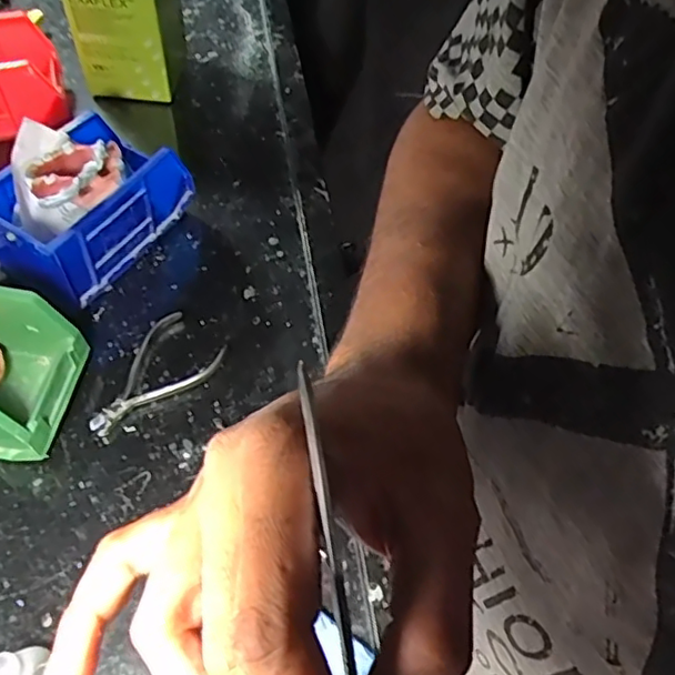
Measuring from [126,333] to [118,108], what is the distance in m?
0.314

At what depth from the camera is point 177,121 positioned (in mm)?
705

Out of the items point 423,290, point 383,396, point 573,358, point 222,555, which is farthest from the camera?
point 423,290

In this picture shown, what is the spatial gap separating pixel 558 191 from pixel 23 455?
0.428 m

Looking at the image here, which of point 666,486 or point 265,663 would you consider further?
point 666,486

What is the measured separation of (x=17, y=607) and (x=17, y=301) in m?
0.211

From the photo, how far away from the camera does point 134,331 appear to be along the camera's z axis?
557 mm

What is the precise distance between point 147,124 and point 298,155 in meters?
0.188

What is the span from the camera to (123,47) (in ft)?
2.161

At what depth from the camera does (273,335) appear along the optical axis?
0.565m

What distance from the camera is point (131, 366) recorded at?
1.729 feet

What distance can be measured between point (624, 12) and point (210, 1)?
2.553ft

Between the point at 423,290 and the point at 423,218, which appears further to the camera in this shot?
the point at 423,218

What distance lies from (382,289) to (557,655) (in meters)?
0.156

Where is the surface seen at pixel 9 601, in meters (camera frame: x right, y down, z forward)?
(-0.219, 0.175, 0.433)

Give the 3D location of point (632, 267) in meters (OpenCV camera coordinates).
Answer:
(0.086, -0.021, 0.192)

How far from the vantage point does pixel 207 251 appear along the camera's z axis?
61.2 centimetres

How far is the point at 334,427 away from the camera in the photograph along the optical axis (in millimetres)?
177

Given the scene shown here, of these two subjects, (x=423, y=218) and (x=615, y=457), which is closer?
(x=615, y=457)

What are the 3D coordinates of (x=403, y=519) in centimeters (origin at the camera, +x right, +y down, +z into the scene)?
(1.8, 4.9, 17.6)

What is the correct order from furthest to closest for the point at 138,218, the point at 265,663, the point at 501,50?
the point at 138,218 > the point at 501,50 > the point at 265,663

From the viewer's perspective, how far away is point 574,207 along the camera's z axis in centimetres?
20.7

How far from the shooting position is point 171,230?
0.614 metres
